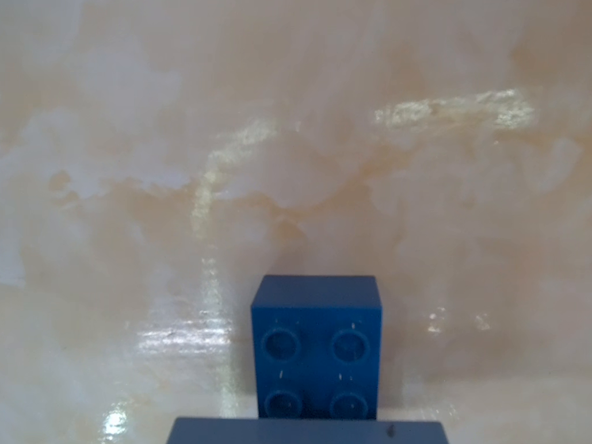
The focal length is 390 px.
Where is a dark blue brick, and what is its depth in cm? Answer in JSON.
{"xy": [316, 348], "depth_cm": 9.5}
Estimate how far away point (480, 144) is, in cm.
9.7
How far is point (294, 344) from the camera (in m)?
0.094
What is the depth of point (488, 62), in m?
0.091
